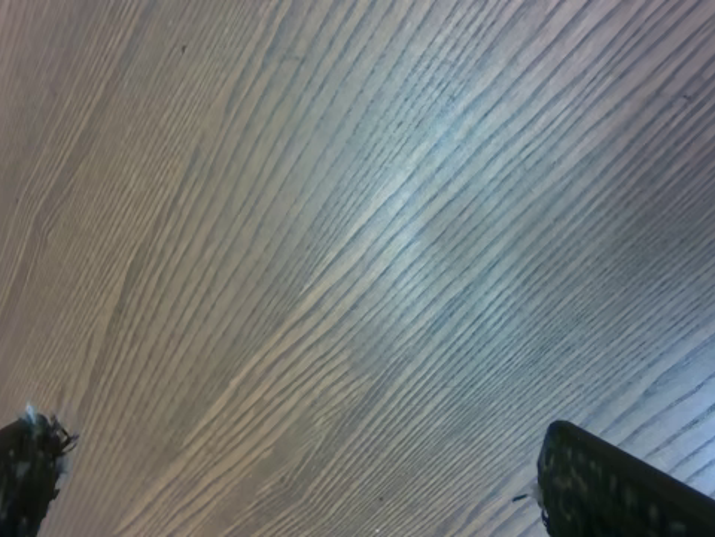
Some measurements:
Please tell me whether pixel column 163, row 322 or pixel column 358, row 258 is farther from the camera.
pixel column 163, row 322
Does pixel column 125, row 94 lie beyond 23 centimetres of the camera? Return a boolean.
true
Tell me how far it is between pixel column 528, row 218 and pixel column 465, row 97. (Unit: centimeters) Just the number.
7.1
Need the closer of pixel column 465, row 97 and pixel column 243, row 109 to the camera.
pixel column 465, row 97
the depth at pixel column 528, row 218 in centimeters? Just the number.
26.3
